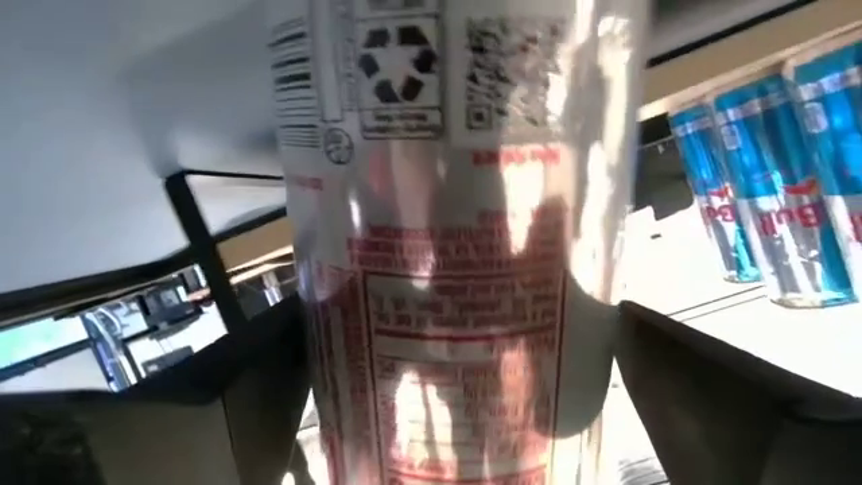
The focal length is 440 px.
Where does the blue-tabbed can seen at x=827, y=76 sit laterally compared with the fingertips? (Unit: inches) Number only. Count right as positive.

6.1

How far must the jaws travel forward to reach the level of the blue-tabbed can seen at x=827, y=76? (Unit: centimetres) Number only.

9.8

